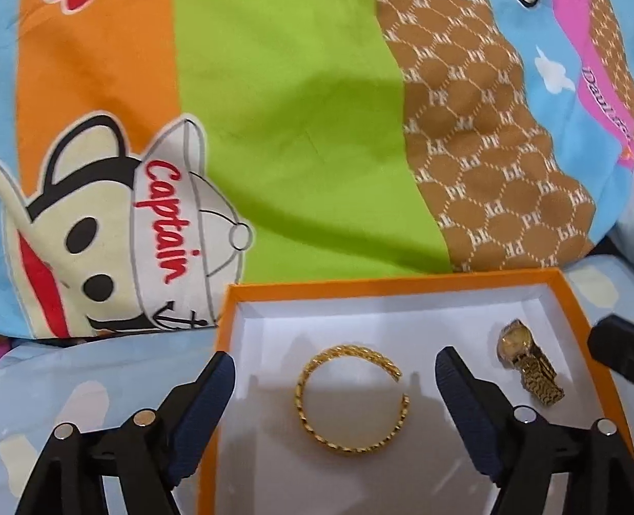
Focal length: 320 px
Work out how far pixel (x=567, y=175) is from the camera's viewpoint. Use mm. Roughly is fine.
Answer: 193 mm.
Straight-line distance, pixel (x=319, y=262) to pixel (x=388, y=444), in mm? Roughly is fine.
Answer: 126 mm.
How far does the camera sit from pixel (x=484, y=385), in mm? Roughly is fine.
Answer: 81 mm.
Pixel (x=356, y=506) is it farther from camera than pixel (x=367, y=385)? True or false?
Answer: False.
